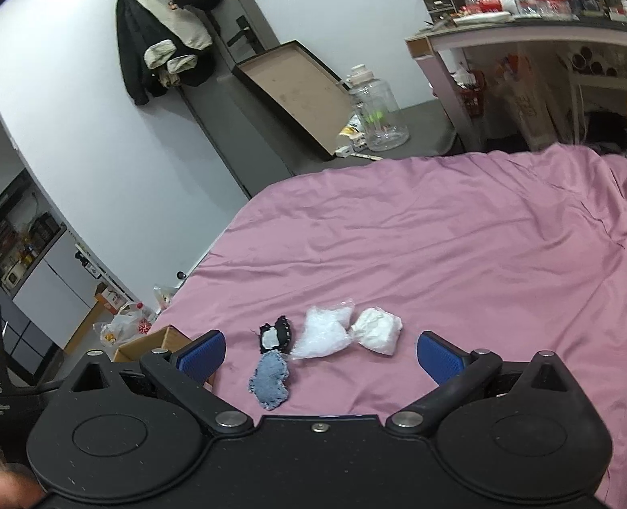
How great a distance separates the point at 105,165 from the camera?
117.3 centimetres

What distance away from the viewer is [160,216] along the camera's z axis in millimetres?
1431

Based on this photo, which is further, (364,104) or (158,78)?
(158,78)

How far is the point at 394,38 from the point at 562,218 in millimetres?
823

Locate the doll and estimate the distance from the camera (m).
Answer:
[271, 369], 0.306 m

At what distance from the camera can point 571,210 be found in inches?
11.00

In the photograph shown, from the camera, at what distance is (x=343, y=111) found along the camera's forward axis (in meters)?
0.937

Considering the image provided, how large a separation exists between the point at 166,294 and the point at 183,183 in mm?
611

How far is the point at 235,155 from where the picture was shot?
5.348 ft

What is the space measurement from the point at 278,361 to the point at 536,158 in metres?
0.483

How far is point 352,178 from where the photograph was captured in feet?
1.928

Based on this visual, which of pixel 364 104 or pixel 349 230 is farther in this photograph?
pixel 364 104

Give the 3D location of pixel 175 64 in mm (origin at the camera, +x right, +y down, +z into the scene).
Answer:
(-594, -817, 996)

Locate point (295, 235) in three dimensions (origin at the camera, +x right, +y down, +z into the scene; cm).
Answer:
(-3.3, -3.4, 54.1)

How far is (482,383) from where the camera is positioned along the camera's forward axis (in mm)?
69

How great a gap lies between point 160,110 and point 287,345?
5.167 feet

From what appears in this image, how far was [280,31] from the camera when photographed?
92.4 cm

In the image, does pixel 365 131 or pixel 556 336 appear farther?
pixel 365 131
